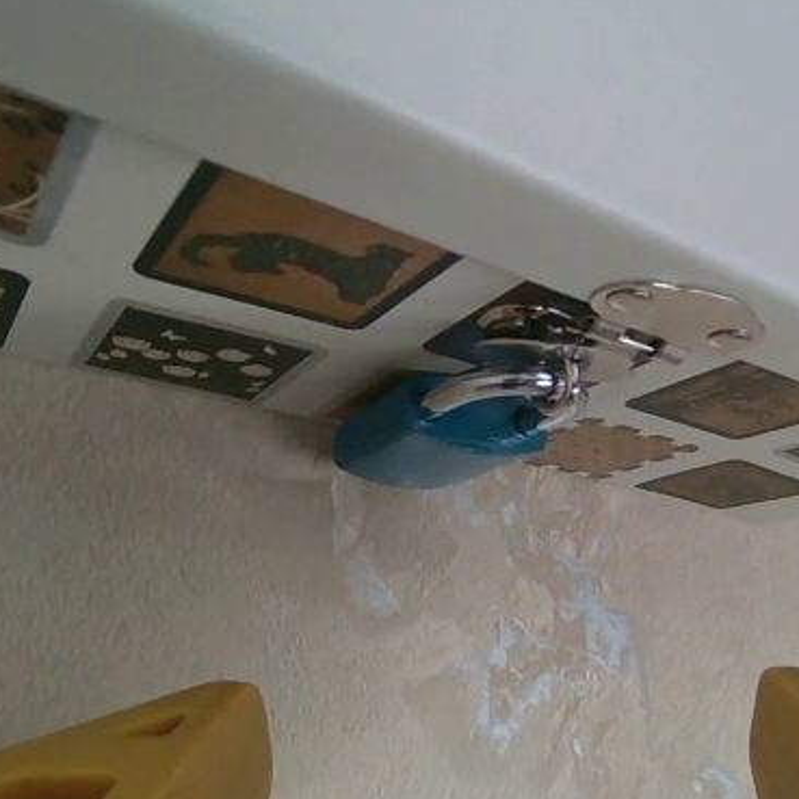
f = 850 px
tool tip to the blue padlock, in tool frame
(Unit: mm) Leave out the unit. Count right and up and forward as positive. -9, 16, 35
